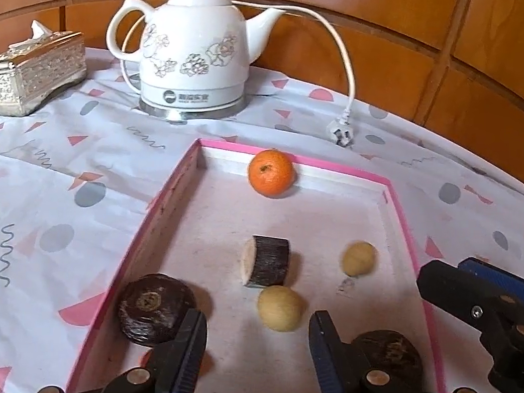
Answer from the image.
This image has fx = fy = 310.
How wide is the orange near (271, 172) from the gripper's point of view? 3.9 centimetres
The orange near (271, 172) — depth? 24.8 centimetres
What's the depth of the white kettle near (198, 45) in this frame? 30.0 centimetres
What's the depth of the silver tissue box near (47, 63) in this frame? 34.7 centimetres
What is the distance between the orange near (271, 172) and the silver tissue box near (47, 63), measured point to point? 41.6 centimetres
